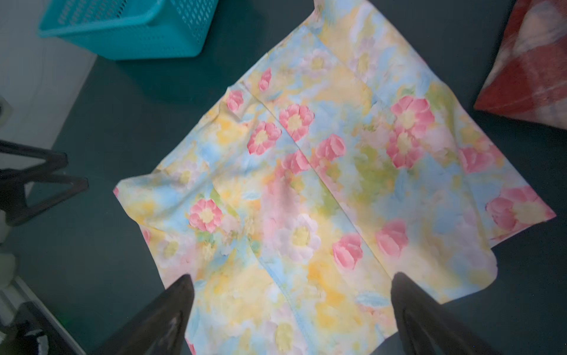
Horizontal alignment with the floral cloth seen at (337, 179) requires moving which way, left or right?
right
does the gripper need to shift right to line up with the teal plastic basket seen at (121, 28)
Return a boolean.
false
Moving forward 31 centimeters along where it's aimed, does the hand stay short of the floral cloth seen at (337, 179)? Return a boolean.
false
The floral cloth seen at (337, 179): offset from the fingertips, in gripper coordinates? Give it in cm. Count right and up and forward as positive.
[5.9, -2.7, 14.8]
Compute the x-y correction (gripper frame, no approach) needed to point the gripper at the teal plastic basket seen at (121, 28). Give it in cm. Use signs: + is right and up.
[-26.7, 13.7]
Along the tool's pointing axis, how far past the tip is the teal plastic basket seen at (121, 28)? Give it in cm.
32.2
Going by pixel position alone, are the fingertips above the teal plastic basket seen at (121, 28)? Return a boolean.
false
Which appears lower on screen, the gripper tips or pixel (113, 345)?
pixel (113, 345)
